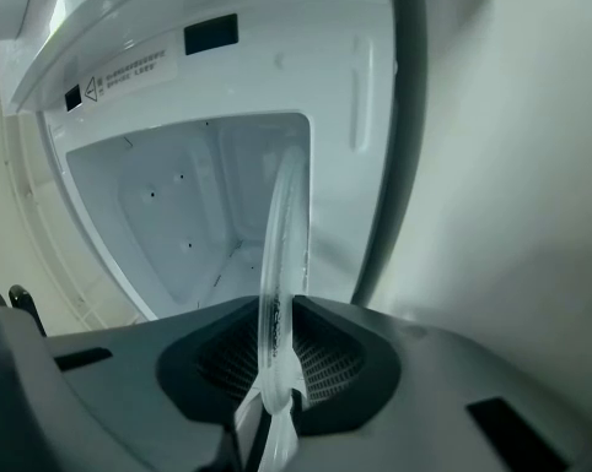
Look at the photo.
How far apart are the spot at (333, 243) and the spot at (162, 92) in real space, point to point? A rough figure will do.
101 mm.
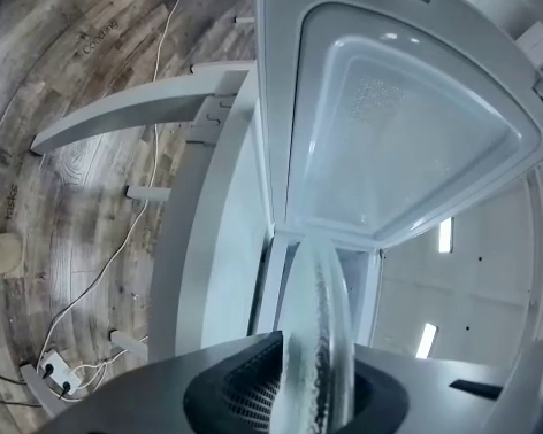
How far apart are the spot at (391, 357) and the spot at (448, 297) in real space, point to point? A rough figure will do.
3531 mm.
